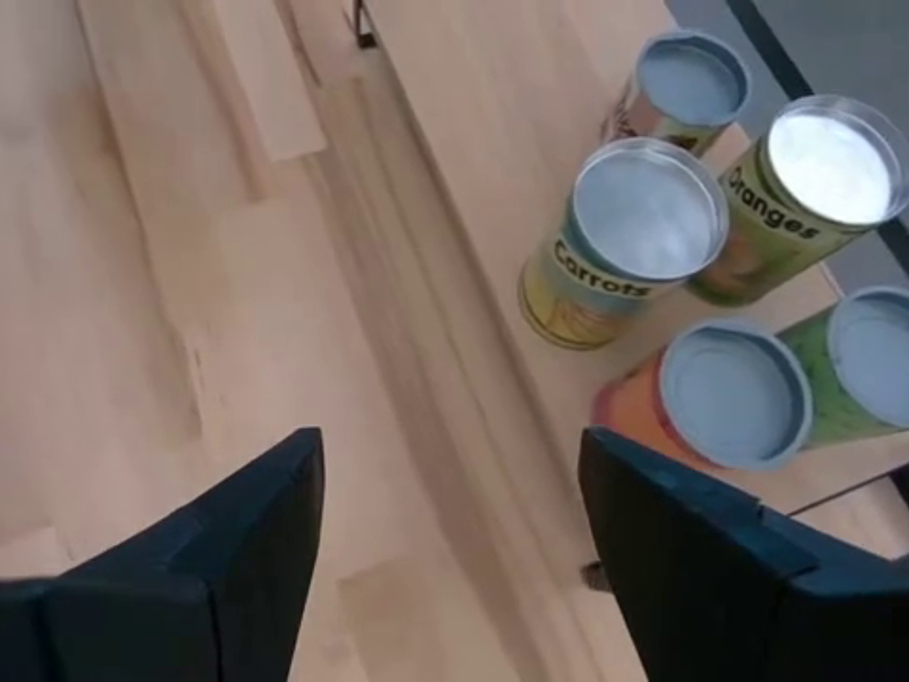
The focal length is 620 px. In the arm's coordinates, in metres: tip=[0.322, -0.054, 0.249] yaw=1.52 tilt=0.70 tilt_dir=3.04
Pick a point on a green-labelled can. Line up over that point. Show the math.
Green-labelled can: pixel (881, 349)
Spot straight below the gripper: (403, 531)
Error right in the picture ≈ 0.210 m
Error up in the picture ≈ 0.071 m
Picture right, in the arm's axes = (cos(yaw), sin(yaw)) = (cos(1.52), sin(1.52)) = (0.051, 0.999)
Picture up, in the arm's axes = (-sin(yaw), cos(yaw)) = (-0.999, 0.051)
Move = error right × picture right + error up × picture up = 0.210 × (0.051, 0.999) + 0.071 × (-0.999, 0.051) = (-0.060, 0.213) m
Target = tip + move = (0.322, -0.054) + (-0.060, 0.213) = (0.262, 0.159) m
Distance to move = √((-0.060)² + 0.213²) = 0.221 m
Lined up before moving (within 0.02 m)? 0.221 ≥ 0.02, so no
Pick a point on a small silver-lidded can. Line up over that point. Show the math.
Small silver-lidded can: pixel (682, 101)
Spot straight below the gripper: (403, 531)
Error right in the picture ≈ 0.147 m
Error up in the picture ≈ 0.217 m
Picture right, in the arm's axes = (cos(yaw), sin(yaw)) = (cos(1.52), sin(1.52)) = (0.051, 0.999)
Picture up, in the arm's axes = (-sin(yaw), cos(yaw)) = (-0.999, 0.051)
Move = error right × picture right + error up × picture up = 0.147 × (0.051, 0.999) + 0.217 × (-0.999, 0.051) = (-0.209, 0.158) m
Target = tip + move = (0.322, -0.054) + (-0.209, 0.158) = (0.113, 0.104) m
Distance to move = √((-0.209)² + 0.158²) = 0.262 m
Lined up before moving (within 0.02 m)? 0.262 ≥ 0.02, so no
